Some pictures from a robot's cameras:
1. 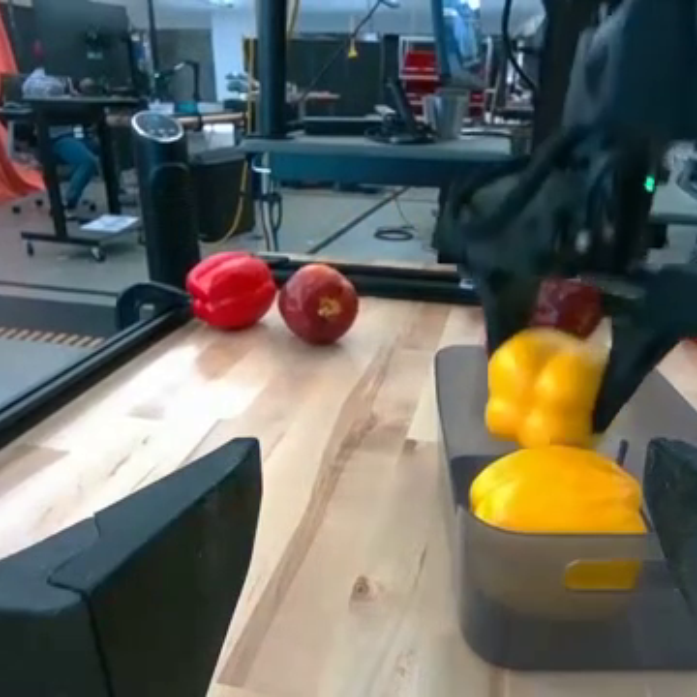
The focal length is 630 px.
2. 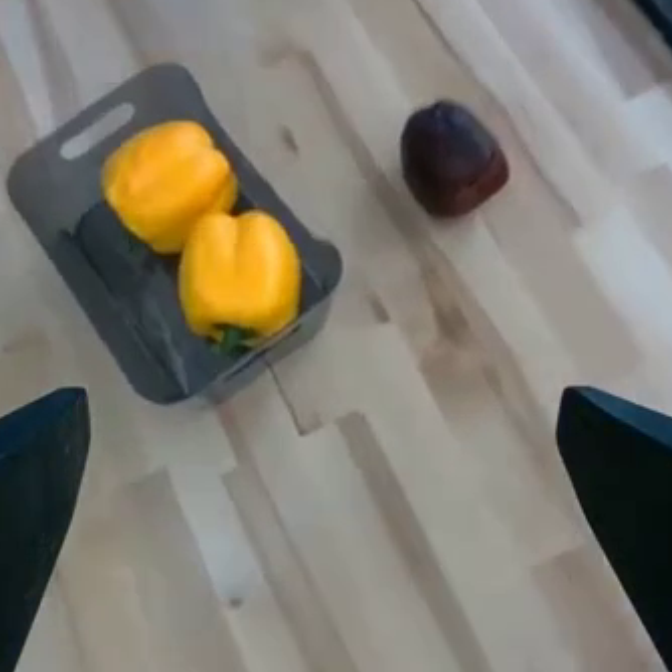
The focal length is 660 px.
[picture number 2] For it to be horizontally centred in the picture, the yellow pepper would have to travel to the right.
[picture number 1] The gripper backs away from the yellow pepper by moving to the left.
